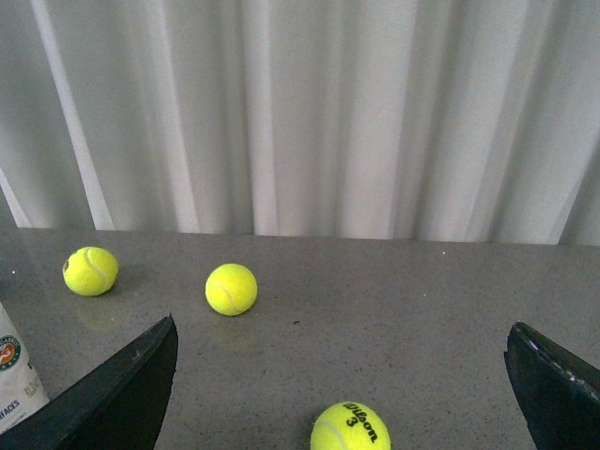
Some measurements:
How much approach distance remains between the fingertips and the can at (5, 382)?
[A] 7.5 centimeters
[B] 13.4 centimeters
B

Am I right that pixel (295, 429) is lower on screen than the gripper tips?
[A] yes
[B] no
A

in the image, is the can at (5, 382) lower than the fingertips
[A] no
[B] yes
B

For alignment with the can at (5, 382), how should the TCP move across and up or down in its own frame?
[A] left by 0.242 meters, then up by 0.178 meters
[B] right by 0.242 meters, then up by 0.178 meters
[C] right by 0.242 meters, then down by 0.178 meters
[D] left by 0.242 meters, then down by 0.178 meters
D

